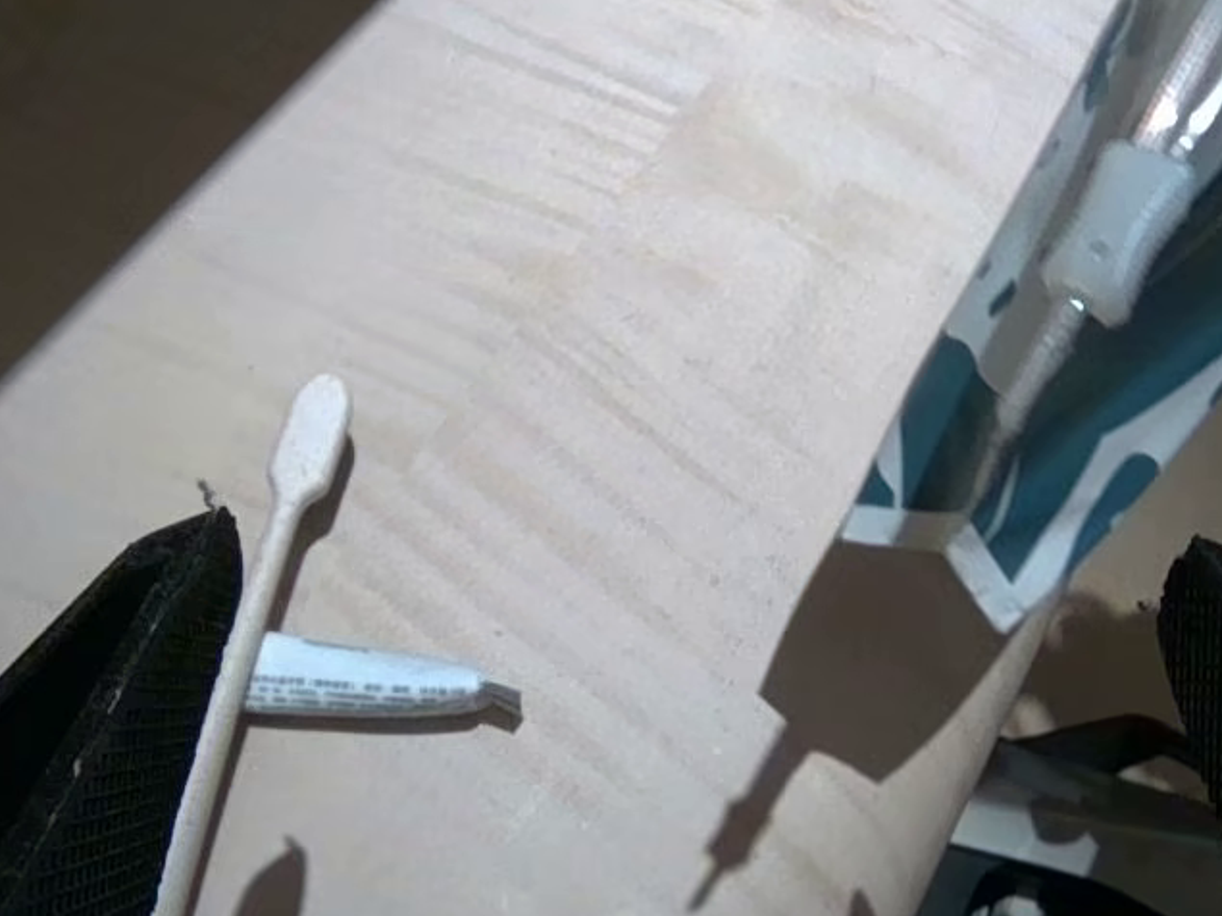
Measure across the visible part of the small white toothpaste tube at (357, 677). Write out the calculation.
Actual size ≈ 4.4 cm
Endpoints: (252, 672), (504, 686)
Apparent size = sqrt((504 - 252)^2 + (686 - 672)^2) = 252 px
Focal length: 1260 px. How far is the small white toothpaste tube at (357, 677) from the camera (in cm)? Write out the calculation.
Distance = focal length * actual size / apparent size = 1260 * 4.4 / 252 = 22.0 cm
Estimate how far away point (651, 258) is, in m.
0.278
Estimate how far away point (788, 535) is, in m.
0.253
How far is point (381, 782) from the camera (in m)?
0.223
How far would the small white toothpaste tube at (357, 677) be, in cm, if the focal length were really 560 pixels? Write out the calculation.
Distance = focal length * actual size / apparent size = 560 * 4.4 / 252 = 9.8 cm
